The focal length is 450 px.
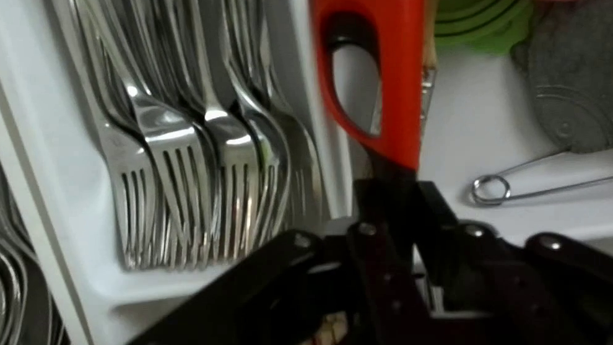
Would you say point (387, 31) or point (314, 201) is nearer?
point (387, 31)

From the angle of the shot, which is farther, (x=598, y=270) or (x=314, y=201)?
(x=314, y=201)

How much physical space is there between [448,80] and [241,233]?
0.388ft

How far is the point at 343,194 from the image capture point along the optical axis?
195 millimetres

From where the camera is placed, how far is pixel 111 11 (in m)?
0.183

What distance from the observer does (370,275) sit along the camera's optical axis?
9.9cm

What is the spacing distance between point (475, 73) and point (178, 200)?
15.0 centimetres

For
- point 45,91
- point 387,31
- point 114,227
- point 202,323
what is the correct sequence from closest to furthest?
point 202,323, point 387,31, point 45,91, point 114,227

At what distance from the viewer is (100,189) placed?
217mm

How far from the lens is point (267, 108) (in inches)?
8.03

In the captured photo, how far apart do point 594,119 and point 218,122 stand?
0.170 m

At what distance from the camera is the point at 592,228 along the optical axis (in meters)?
0.186

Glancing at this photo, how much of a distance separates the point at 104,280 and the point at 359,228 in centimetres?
14.1

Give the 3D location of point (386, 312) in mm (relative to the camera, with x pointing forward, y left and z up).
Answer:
(87, -15, -27)

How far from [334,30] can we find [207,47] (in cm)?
7.5

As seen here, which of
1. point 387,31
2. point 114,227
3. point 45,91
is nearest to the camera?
point 387,31

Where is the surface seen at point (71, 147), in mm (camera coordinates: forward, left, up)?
(203, 105, 11)

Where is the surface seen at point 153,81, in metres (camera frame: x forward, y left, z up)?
(0.198, 0.067, 0.040)

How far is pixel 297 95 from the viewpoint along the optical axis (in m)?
0.200

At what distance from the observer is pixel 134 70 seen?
0.193 meters

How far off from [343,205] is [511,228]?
74 millimetres

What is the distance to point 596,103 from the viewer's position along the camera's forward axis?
202 millimetres
